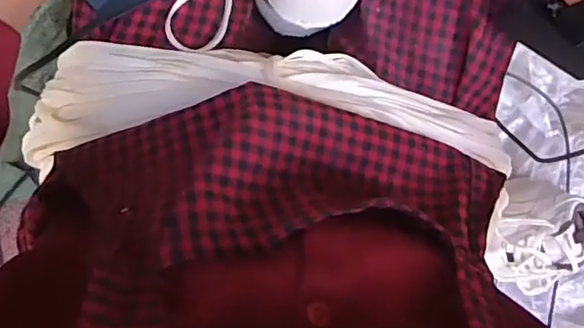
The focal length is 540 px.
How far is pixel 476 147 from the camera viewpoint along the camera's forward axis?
0.384 metres

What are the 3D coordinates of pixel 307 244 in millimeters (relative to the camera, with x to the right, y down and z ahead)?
(7, 39, 263)

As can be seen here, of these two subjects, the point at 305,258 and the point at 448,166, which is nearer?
the point at 305,258

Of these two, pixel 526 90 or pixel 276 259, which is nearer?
pixel 276 259

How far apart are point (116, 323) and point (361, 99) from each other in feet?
0.721

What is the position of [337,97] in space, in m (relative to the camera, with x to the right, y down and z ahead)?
(0.031, -0.045, 0.364)

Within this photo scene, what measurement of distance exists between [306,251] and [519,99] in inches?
25.46

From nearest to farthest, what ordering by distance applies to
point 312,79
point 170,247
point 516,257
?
point 170,247, point 312,79, point 516,257

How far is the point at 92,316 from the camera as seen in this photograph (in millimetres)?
214

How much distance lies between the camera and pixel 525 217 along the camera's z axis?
744 mm

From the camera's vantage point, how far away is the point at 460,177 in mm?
343

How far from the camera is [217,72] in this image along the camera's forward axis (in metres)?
0.362

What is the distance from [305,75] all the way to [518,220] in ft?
1.652

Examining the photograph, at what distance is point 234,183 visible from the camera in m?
0.287

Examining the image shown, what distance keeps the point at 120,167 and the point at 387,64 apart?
201 millimetres

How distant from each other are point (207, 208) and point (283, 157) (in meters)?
0.062

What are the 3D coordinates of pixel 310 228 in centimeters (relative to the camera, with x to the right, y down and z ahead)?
(0.9, 3.2, 26.8)

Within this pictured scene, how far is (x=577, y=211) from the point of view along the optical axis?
738mm

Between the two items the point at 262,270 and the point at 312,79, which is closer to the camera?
the point at 262,270

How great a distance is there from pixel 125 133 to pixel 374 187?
0.159m

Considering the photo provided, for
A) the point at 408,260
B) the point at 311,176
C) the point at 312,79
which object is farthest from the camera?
the point at 312,79

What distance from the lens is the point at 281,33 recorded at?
465mm

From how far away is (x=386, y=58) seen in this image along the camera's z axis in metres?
0.394
